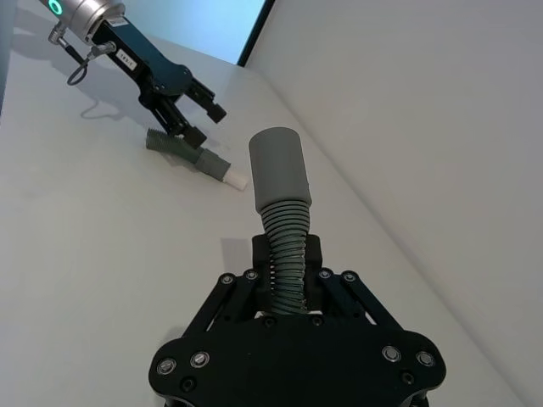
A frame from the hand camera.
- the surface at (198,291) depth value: 28.3 cm.
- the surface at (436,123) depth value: 52.3 cm.
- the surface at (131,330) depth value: 23.7 cm.
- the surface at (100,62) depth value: 48.8 cm.
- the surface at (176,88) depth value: 33.8 cm.
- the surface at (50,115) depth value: 36.7 cm.
